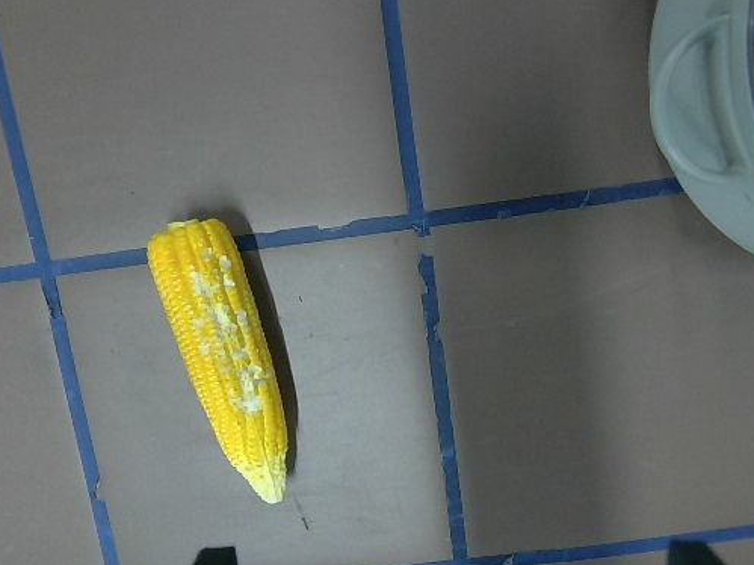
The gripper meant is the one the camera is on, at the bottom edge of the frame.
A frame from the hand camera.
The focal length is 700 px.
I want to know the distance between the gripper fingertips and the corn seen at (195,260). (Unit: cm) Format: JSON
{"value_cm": 27.9}
